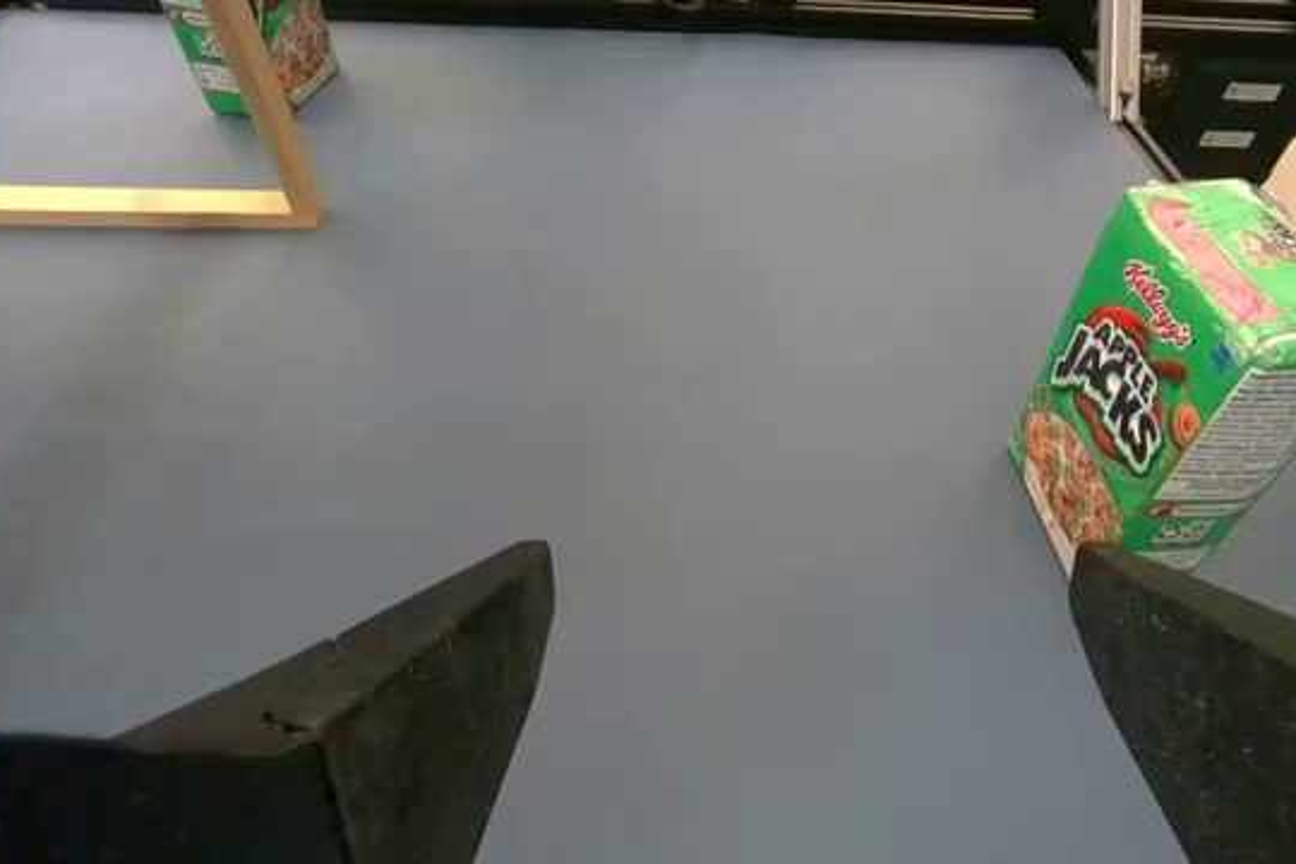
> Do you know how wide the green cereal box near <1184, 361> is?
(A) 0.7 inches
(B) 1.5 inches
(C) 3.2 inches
(C) 3.2 inches
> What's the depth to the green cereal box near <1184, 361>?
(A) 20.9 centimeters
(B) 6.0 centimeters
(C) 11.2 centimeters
(A) 20.9 centimeters
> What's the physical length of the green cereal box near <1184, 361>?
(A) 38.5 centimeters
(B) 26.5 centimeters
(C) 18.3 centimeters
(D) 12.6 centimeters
(D) 12.6 centimeters
